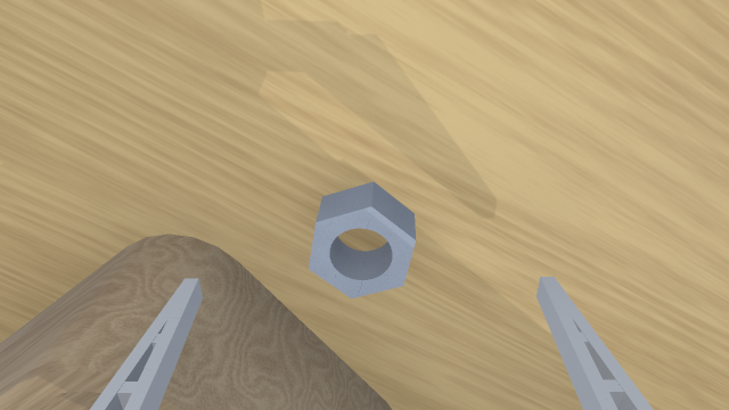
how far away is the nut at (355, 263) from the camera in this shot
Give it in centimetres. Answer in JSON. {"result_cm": 18.2}
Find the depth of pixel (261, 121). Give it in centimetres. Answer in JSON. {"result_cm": 16.7}
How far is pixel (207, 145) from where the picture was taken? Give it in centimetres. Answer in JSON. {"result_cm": 17.2}
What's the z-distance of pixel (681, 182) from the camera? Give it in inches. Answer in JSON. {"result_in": 6.7}
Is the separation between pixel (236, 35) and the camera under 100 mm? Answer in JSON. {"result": false}
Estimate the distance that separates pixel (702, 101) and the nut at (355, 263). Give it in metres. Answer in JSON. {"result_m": 0.118}
